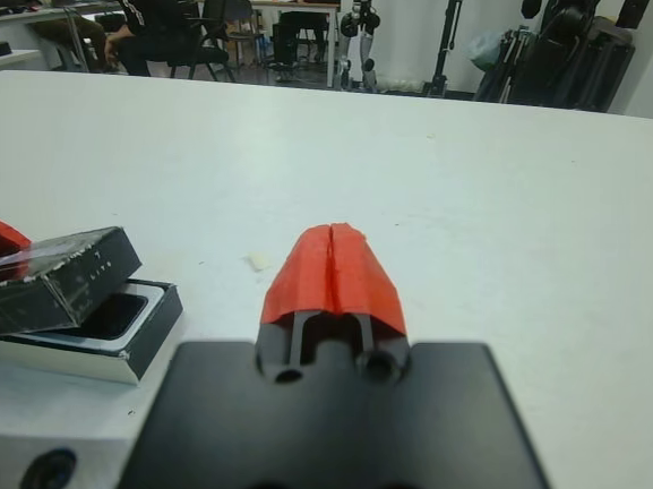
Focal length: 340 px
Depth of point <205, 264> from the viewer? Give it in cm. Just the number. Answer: 23.5
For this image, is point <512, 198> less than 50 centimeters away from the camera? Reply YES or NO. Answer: YES.
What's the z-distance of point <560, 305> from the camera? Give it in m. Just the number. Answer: 0.210
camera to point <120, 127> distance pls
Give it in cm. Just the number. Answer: 45.2
